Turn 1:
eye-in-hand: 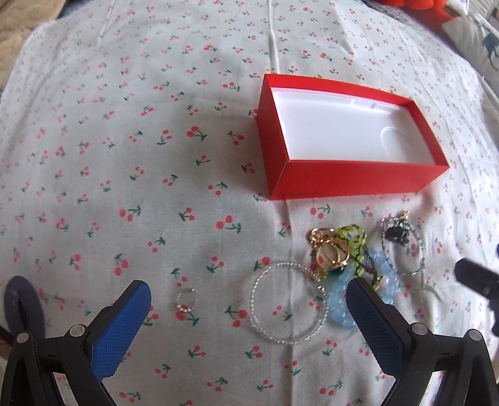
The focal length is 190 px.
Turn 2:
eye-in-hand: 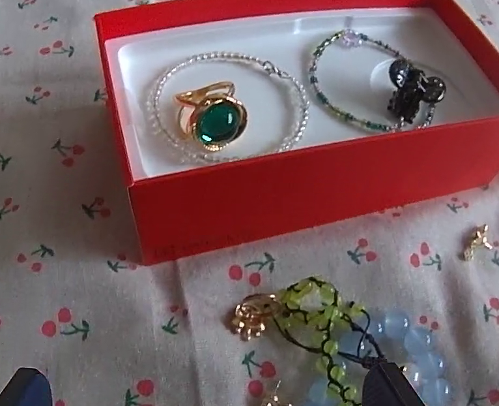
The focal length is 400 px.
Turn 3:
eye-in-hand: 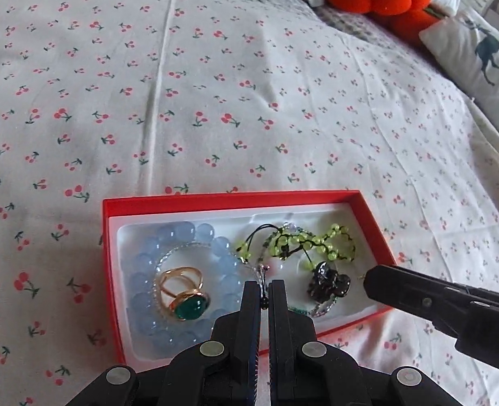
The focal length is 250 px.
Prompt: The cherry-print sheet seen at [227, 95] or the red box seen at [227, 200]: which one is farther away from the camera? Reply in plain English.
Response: The cherry-print sheet lies farther out.

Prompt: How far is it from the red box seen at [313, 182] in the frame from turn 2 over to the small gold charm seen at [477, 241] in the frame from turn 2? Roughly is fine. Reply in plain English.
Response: Best guess: 10 cm.

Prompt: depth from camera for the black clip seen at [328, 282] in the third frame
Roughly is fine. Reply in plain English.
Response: Somewhere near 17 cm.

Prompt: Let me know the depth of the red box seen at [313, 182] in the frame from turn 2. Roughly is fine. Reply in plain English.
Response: 17 cm or so.

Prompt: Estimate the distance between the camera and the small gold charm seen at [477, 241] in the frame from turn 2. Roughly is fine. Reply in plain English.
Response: I'd say 21 cm.

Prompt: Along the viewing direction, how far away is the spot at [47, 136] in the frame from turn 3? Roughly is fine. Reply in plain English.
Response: The spot at [47, 136] in the frame from turn 3 sits about 21 cm away.

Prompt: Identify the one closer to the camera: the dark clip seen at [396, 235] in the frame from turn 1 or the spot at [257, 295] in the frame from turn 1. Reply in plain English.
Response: The spot at [257, 295] in the frame from turn 1 is in front.

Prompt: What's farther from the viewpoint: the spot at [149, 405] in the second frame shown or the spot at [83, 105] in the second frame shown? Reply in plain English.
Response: the spot at [83, 105] in the second frame shown

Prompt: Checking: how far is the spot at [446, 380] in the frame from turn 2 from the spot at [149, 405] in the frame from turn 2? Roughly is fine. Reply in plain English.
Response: 12 cm

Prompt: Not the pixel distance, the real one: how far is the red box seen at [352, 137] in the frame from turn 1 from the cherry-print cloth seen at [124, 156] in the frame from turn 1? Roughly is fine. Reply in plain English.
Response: About 21 cm, straight-line.

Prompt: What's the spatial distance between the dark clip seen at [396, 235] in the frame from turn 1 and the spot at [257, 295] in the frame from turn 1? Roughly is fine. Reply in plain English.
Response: ~14 cm

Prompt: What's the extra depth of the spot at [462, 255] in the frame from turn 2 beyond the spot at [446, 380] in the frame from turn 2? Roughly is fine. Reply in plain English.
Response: I'd say 3 cm.

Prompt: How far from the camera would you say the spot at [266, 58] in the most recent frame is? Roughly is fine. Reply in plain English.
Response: It's 35 cm away.

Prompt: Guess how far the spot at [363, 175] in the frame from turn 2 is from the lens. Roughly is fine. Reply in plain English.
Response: Approximately 18 cm.

